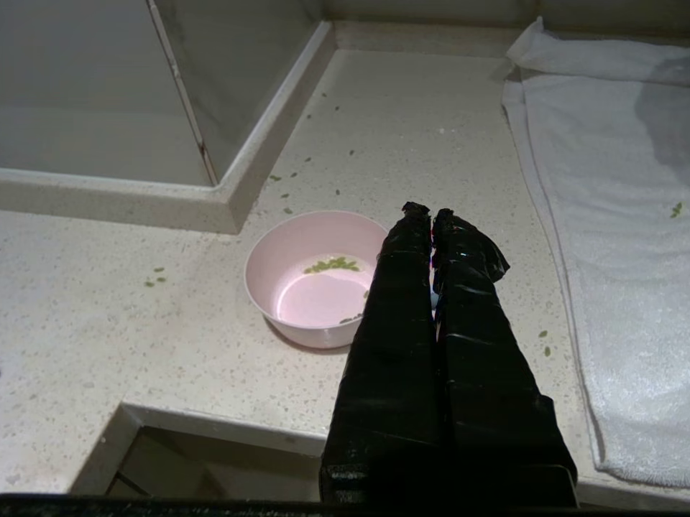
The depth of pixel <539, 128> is 0.504 m.
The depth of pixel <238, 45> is 0.414 m.
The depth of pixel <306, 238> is 0.373 m.
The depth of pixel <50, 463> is 0.292 m.
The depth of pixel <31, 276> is 0.389 m.
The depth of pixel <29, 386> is 0.325 m.
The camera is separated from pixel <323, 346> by 0.323 m.
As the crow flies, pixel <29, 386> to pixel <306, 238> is 0.207 m.
